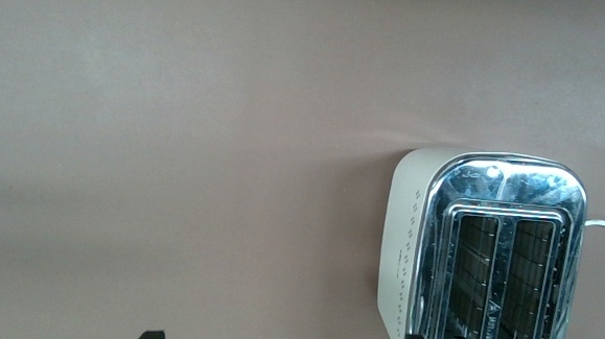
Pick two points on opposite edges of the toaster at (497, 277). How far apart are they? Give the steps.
Real size ~ 21.2 cm
Edges: (380, 260), (573, 289)
Size in the image = sqrt((573 - 380)**2 + (289 - 260)**2) = 195 px
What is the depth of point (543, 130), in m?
0.535
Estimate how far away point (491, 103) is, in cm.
52.9
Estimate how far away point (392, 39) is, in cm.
51.5
